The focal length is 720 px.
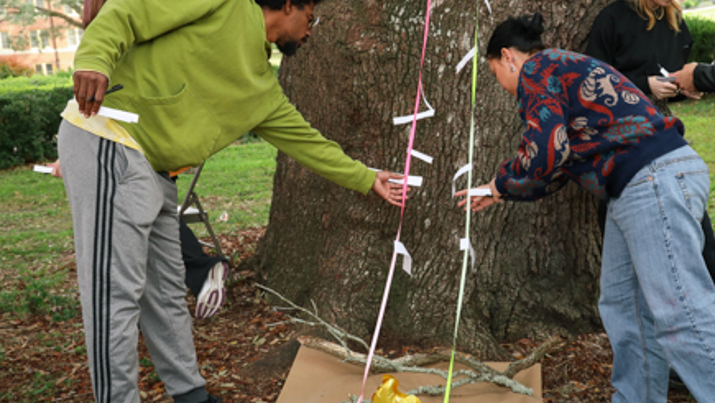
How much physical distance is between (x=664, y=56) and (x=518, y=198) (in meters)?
1.24

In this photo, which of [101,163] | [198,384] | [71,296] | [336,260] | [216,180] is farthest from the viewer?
[216,180]

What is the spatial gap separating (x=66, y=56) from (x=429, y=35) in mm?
47920

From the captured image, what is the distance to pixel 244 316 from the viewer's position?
4.10 metres

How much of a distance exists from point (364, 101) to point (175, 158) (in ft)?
3.91

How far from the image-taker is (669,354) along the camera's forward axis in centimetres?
244

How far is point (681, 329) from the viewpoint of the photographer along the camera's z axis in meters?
2.39

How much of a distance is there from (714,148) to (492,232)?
22.4 feet

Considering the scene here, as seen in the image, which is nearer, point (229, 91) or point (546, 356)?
point (229, 91)

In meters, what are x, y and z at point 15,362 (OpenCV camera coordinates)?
(-1.82, 0.85, 4.05)

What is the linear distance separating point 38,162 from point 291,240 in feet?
31.8

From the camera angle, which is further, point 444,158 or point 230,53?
point 444,158

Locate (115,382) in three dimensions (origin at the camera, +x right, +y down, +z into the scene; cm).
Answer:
(-85, 64, 266)

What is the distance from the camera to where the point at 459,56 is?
3.38 m

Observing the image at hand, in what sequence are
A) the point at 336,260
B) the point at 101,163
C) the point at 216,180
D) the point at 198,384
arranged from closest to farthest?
the point at 101,163, the point at 198,384, the point at 336,260, the point at 216,180

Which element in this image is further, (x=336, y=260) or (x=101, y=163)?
(x=336, y=260)

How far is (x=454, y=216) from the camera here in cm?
344

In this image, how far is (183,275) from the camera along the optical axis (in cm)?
302

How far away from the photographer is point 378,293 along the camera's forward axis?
3.56 metres

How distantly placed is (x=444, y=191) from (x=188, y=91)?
1.35 metres

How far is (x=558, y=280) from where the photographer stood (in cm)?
360

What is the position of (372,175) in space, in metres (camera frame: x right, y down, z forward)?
(0.07, -0.12, 3.18)

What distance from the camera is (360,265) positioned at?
3.62m
